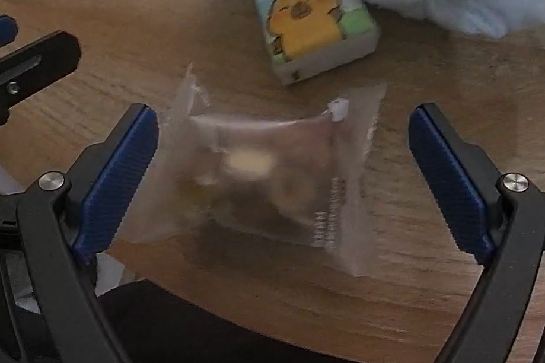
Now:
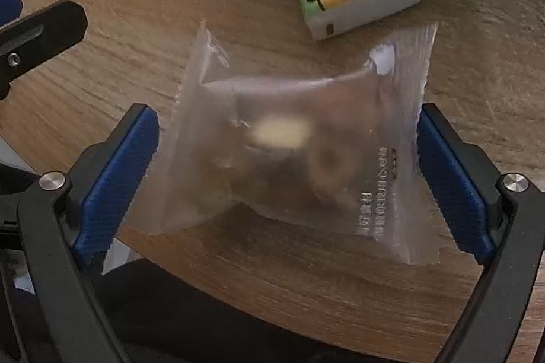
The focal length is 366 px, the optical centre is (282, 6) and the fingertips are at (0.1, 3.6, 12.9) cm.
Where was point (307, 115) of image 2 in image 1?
[273, 149]
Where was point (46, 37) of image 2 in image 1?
[43, 66]
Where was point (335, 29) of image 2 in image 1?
[301, 75]
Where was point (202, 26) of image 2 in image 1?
[188, 69]
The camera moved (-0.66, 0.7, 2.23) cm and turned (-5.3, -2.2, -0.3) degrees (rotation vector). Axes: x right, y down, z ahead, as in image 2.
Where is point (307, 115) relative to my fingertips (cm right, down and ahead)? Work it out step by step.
Match in image 1: (273, 149)
Lens distortion: too large to triangulate
Depth ≈ 9.7 cm
Right of the camera = (x - centre x) · depth / focal length = (307 - 282) · 9.7 / 366 = 0.7 cm
Down from the camera = (y - centre y) · depth / focal length = (115 - 6) · 9.7 / 366 = 2.9 cm
Offset = (right, down, depth) - fingertips = (0.7, 2.9, 9.7) - (0.1, 3.6, 12.9) = (0.6, -0.7, -3.2) cm
Between the fingers? maybe
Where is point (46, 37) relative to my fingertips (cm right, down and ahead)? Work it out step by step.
Match in image 1: (43, 66)
Lens distortion: too large to triangulate
Depth ≈ 11.7 cm
Right of the camera ≈ -8.9 cm
Down from the camera ≈ 1.2 cm
Offset = (right, down, depth) - fingertips = (-8.9, 1.2, 11.7) - (0.1, 3.6, 12.9) = (-9.0, -2.4, -1.2) cm
Between the fingers? no
